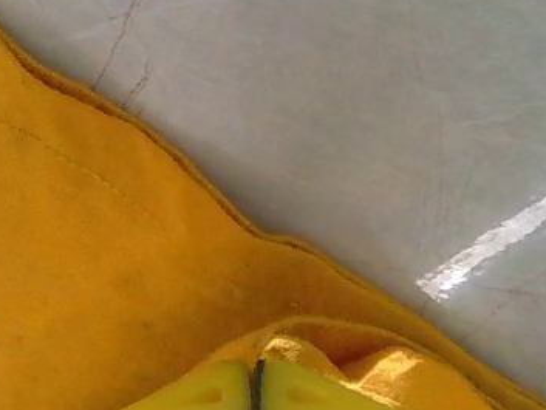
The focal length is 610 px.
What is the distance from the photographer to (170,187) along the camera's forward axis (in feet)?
0.361

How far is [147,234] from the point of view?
4.62 inches

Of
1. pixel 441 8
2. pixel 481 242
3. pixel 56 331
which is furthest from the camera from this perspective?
pixel 56 331

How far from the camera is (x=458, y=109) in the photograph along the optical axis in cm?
9.4

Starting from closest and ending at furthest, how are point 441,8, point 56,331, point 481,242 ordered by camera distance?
1. point 441,8
2. point 481,242
3. point 56,331

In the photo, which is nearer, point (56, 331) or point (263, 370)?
point (263, 370)

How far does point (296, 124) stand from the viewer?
100 millimetres

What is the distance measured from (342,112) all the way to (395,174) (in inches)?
0.56

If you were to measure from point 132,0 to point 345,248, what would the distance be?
5.7 centimetres

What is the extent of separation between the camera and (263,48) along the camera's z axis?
94mm

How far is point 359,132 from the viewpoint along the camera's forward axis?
0.326ft

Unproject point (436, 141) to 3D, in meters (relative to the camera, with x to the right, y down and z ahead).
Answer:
(0.026, -0.010, 0.098)

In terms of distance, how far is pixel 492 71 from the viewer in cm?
9.0

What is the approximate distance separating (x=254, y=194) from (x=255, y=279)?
0.058ft

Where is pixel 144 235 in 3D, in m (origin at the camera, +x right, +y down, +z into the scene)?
(-0.025, 0.006, 0.118)

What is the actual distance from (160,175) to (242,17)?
33 millimetres

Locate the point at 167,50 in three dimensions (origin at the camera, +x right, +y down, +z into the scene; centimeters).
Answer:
(-1.7, -2.5, 9.6)

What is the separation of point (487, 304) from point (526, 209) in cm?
2.2

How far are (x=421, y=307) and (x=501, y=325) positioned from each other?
0.050 feet

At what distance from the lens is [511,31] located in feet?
0.284

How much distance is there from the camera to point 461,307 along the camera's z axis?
117 millimetres

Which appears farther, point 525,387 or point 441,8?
point 525,387
